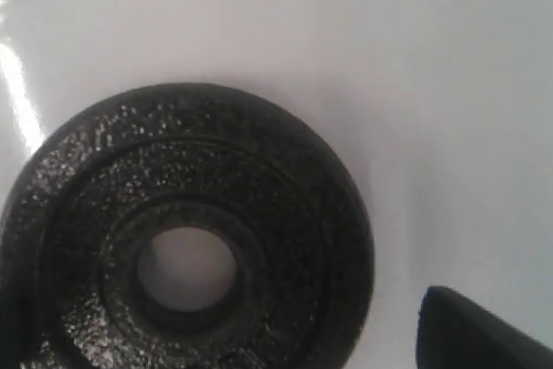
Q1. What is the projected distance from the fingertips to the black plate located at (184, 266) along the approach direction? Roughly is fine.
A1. 3 cm more.

